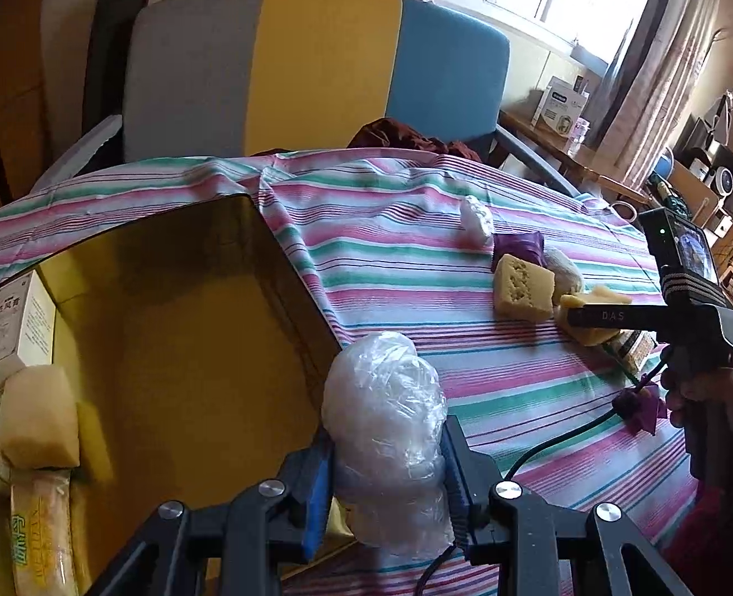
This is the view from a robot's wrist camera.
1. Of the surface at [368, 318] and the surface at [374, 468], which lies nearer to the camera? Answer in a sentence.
Comparing how far the surface at [368, 318] and the surface at [374, 468] are from the camera, the nearer is the surface at [374, 468].
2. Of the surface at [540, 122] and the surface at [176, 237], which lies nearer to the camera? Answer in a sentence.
Comparing how far the surface at [540, 122] and the surface at [176, 237] are from the camera, the nearer is the surface at [176, 237].
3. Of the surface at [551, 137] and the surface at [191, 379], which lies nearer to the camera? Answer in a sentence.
Comparing how far the surface at [551, 137] and the surface at [191, 379] are from the camera, the nearer is the surface at [191, 379].
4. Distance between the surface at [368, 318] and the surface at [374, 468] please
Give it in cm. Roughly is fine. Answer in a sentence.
The distance of the surface at [368, 318] from the surface at [374, 468] is about 18 centimeters.
